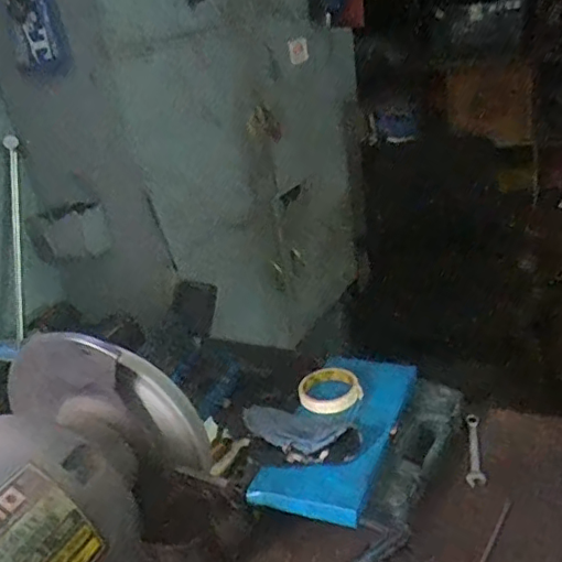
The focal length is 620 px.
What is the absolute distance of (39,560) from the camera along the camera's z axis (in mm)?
295

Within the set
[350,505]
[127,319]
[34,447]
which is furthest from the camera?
[127,319]

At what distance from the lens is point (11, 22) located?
114.9 cm

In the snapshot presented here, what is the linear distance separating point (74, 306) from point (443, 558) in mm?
893

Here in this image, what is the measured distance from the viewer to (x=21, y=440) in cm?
33.1

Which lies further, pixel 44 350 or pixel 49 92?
pixel 49 92

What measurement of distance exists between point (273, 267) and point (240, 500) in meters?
0.81

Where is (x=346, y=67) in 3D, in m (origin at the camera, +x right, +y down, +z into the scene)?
(0.189, -0.617, 1.789)

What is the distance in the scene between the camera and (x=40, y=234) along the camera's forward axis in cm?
130.4

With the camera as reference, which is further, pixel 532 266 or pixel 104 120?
pixel 532 266

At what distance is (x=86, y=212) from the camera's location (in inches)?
50.48

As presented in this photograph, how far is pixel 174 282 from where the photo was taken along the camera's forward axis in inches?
50.55

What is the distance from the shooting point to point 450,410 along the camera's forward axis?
987 millimetres

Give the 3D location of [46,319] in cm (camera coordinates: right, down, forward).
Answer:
(-46.9, 7.6, 122.9)

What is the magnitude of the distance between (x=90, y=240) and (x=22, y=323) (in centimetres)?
21.7

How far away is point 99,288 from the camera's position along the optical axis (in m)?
1.31

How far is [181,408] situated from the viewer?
39.8cm

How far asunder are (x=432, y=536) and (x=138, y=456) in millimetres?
521

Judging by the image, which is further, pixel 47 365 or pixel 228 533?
pixel 228 533

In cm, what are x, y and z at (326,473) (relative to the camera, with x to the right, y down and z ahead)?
(6.1, 25.7, 82.4)

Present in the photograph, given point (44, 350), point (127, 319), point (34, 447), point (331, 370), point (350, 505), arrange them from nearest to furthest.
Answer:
point (34, 447) < point (44, 350) < point (350, 505) < point (331, 370) < point (127, 319)

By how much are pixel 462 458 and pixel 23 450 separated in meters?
0.74

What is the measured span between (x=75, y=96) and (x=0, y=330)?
0.55m
